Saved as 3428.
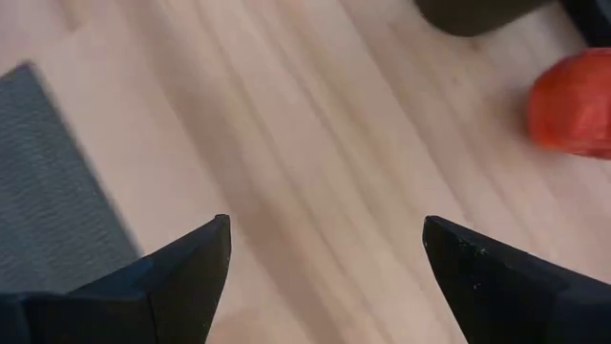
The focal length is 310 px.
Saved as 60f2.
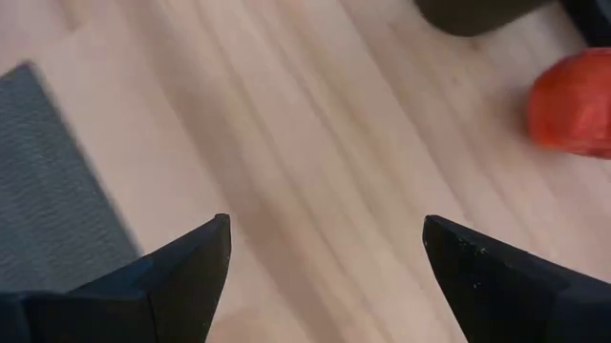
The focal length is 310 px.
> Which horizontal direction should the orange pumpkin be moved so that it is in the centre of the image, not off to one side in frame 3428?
Left
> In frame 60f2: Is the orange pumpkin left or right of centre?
Right
